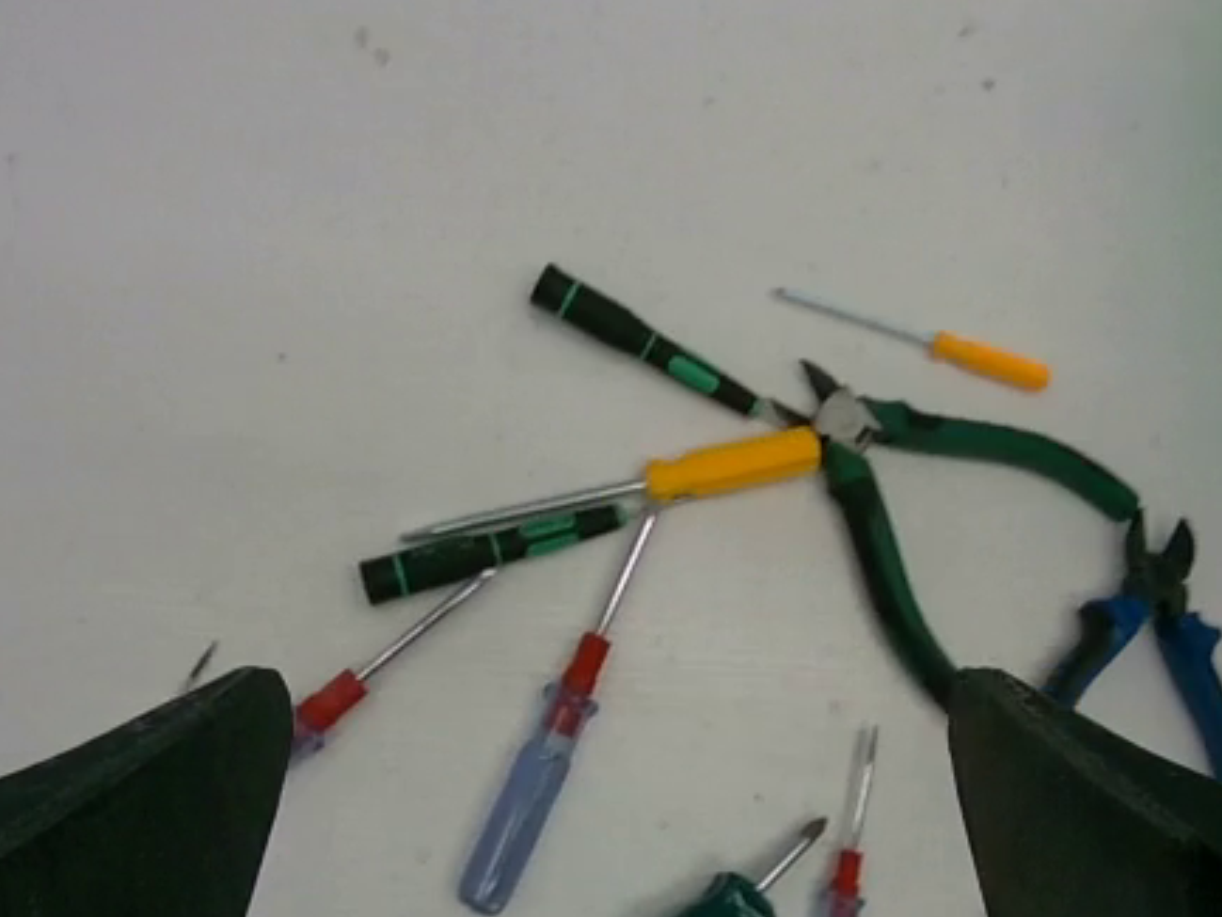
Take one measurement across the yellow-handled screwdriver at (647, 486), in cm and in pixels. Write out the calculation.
True size ~ 15.6 cm
Edges: (411, 541), (820, 446)
Size in pixels = sqrt((820 - 411)**2 + (541 - 446)**2) = 420 px
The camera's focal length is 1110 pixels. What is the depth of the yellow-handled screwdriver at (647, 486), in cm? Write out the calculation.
Distance from the camera = focal length * true size / size in pixels = 1110 * 15.6 / 420 = 41.2 cm
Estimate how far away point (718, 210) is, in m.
0.445
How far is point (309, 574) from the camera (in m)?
0.391
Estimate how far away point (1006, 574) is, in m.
0.438
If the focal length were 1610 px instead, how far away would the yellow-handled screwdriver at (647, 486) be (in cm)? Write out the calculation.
Distance from the camera = focal length * true size / size in pixels = 1610 * 15.6 / 420 = 59.8 cm
